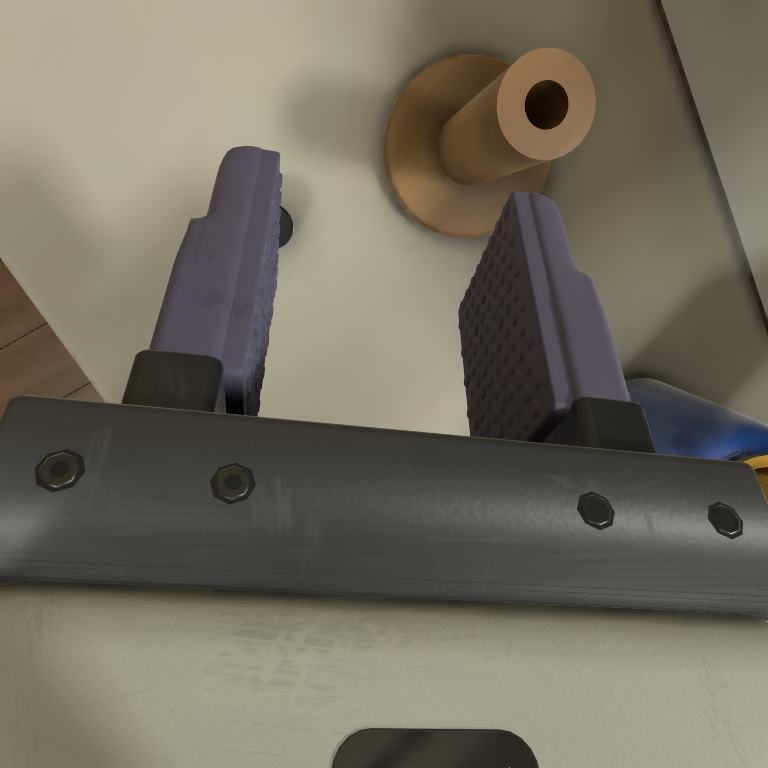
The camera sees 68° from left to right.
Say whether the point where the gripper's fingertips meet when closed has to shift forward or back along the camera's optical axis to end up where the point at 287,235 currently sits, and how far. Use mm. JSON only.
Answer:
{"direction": "forward", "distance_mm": 76}

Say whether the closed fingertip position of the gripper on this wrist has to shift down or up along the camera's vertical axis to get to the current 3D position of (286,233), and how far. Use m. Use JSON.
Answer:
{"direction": "up", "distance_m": 0.022}

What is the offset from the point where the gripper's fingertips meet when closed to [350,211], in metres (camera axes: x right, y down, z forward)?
(-0.012, -0.034, 0.091)

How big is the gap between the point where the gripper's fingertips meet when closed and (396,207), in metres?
0.100

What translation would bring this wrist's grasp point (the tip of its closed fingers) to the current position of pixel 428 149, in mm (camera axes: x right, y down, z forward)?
(17, -54, 82)

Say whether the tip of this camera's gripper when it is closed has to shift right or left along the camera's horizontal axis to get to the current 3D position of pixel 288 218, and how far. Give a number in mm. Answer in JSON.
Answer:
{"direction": "left", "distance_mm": 34}

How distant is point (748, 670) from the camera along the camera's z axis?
0.201 feet

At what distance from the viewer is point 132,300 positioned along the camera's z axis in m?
0.217

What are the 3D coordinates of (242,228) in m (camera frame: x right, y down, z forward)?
(-0.023, -0.026, 0.094)

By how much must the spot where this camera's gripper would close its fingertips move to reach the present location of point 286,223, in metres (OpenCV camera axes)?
(-0.034, -0.025, 0.075)

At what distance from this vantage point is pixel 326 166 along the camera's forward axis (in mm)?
214

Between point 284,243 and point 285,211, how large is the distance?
0.011m

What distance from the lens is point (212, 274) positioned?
0.285 feet

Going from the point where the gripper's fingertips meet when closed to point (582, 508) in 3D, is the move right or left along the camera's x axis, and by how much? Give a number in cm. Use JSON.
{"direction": "right", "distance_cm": 2.4}

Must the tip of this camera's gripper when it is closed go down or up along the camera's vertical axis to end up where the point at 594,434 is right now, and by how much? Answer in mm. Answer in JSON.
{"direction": "down", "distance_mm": 39}

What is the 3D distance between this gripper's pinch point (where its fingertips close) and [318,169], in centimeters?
10.2

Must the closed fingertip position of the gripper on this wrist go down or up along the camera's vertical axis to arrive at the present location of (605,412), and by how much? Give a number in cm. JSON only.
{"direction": "down", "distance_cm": 3.6}

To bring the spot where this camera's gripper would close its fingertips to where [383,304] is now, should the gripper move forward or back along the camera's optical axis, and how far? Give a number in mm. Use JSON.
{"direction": "forward", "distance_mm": 102}
